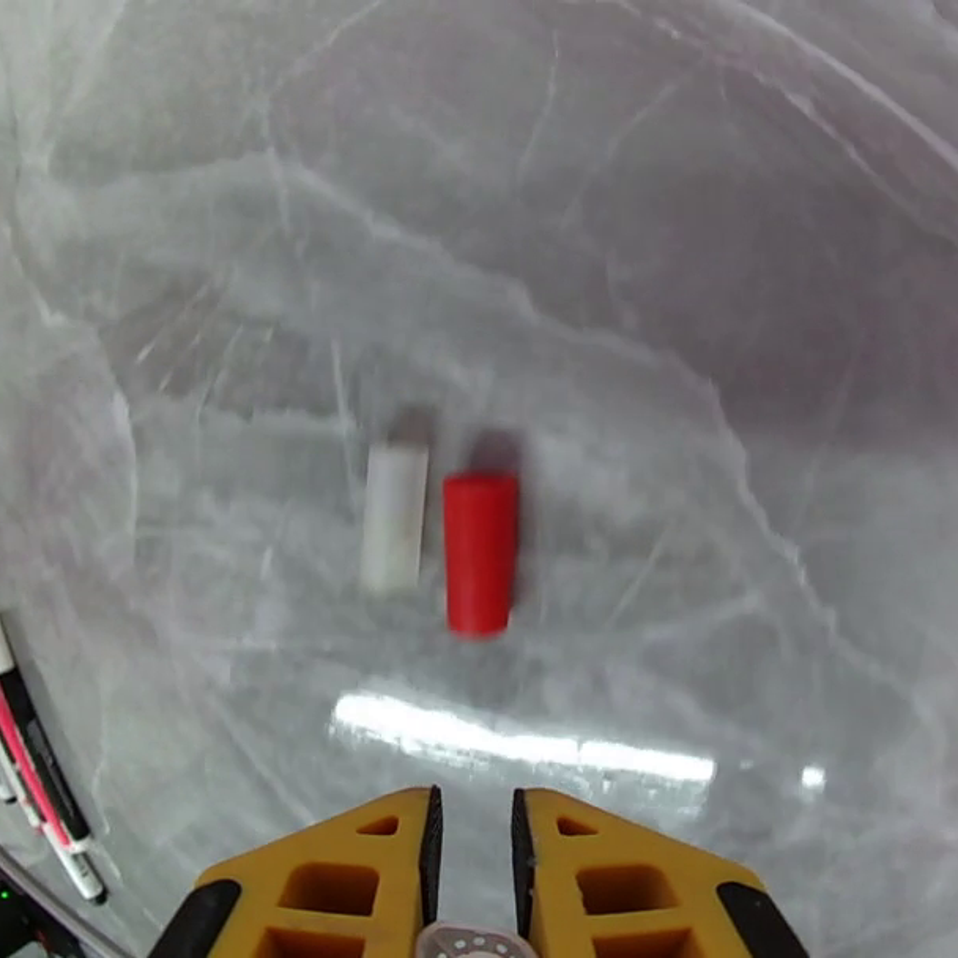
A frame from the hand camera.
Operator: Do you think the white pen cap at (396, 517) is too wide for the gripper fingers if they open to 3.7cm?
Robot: nope
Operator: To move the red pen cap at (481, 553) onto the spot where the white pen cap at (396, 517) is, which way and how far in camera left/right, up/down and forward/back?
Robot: left by 2.1cm, up by 0.8cm, forward by 1.1cm
